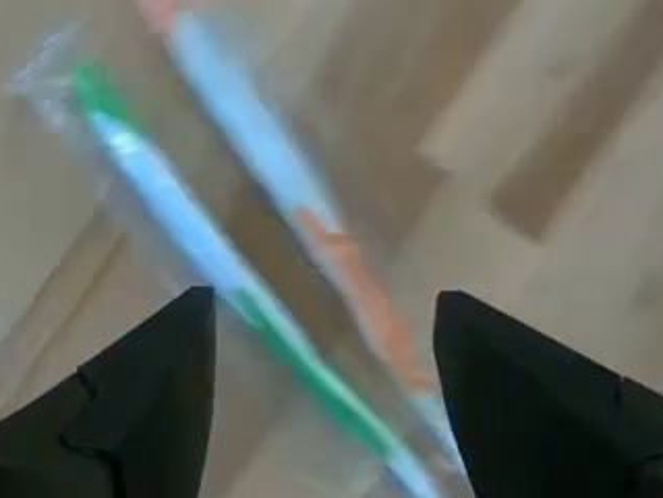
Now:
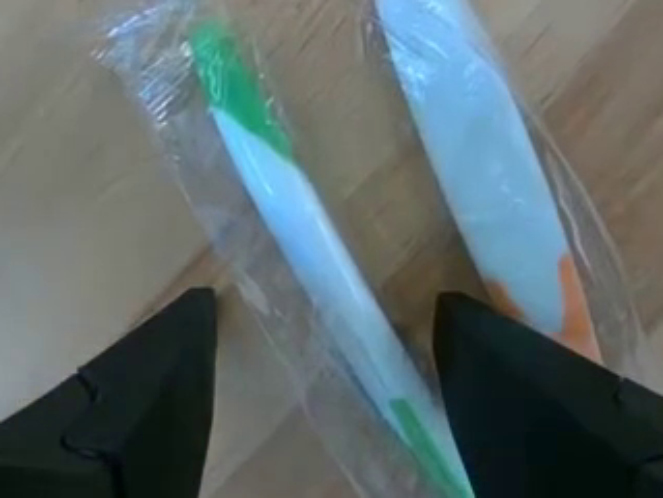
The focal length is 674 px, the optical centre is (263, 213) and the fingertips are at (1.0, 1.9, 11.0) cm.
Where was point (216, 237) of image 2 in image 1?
[106, 202]
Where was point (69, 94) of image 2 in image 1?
out of view
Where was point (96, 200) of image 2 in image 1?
[20, 185]
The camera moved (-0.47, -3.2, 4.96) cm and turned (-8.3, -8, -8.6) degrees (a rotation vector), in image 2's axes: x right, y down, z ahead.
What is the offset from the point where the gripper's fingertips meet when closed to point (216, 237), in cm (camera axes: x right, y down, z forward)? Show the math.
Same point in image 1: (106, 202)
Lens distortion: small
With the camera's turn undone = (106, 202) rotated by (8.3, 8, 8.6) degrees = (212, 89)
Disparity in y = 89 - 237 = -148 px
Pixels from centre = 89 - 213 = -124 px
Depth = (focal length * move down - pixels from centre * move ahead) / disparity = (674 * (-3.2) - (-124) * 4.96) / (-148) = (-2156.8 - (-615.04)) / (-148) = -1541.76 / (-148) = 10.4 cm
Right of the camera = (x - centre x) * depth / focal length = (216 - 263) * 10.4 / 674 = -0.7 cm
Down from the camera = (y - centre y) * depth / focal length = (237 - 213) * 10.4 / 674 = 0.4 cm
From the fingertips = (right, down, depth) - fingertips = (-0.7, 0.4, 10.4) - (1.0, 1.9, 11.0) = (-1.7, -1.5, -0.6) cm
Between the fingers? maybe
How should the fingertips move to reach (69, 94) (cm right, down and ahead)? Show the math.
Same point in image 1: out of view, so can't triangulate
Estimated depth ≈ 9.7 cm
Right of the camera = (x - centre x) * depth / focal length = (69 - 263) * 9.7 / 674 = -2.8 cm
Down from the camera = (y - centre y) * depth / focal length = (94 - 213) * 9.7 / 674 = -1.7 cm
From the fingertips = (right, down, depth) - fingertips = (-2.8, -1.7, 9.7) - (1.0, 1.9, 11.0) = (-3.8, -3.6, -1.3) cm
Between the fingers? no
